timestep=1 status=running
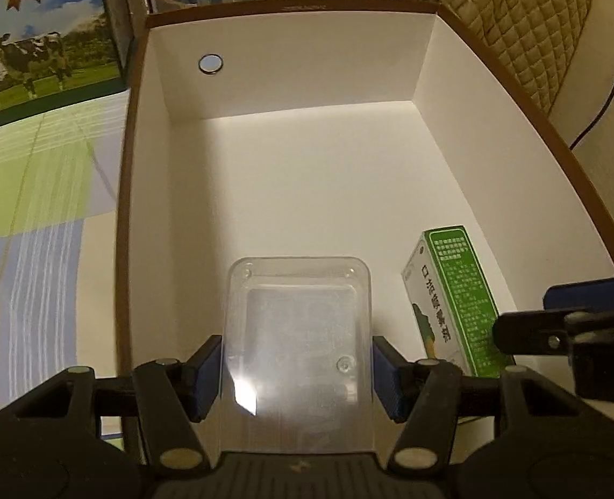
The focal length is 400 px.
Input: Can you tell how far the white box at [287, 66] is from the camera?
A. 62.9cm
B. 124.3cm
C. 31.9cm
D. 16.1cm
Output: C
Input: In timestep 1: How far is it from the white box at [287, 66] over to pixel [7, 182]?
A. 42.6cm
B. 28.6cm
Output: B
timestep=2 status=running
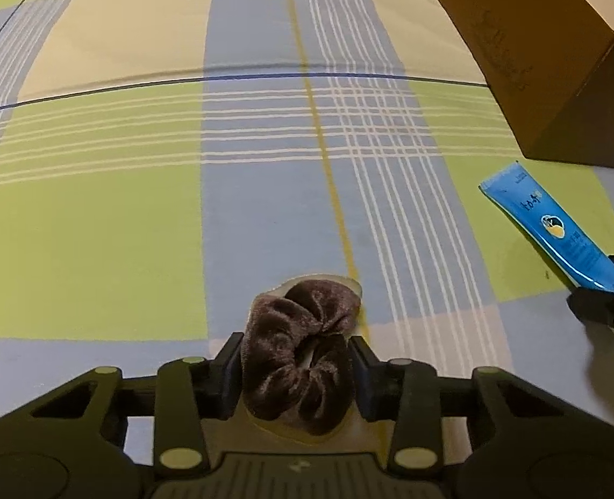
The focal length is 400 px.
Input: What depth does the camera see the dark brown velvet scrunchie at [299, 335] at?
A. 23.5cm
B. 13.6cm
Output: B
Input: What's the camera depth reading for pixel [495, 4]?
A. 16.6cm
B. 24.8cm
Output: B
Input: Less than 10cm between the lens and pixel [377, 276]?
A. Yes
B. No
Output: B
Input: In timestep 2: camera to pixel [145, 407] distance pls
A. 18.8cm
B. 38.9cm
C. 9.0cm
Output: C
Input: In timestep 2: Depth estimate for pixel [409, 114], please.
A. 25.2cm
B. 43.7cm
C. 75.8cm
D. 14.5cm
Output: A
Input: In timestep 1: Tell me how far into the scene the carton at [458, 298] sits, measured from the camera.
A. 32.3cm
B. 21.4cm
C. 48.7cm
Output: B
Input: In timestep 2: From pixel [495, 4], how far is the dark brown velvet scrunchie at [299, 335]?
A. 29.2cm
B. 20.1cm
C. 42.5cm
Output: A
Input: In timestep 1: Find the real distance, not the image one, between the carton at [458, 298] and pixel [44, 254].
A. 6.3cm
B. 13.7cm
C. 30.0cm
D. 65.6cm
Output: C
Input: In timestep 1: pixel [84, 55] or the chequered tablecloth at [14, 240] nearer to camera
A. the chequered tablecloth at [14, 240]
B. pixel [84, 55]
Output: A
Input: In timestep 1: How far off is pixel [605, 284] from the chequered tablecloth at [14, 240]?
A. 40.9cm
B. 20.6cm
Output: A
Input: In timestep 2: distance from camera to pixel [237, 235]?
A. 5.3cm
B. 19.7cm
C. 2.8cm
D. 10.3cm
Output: B
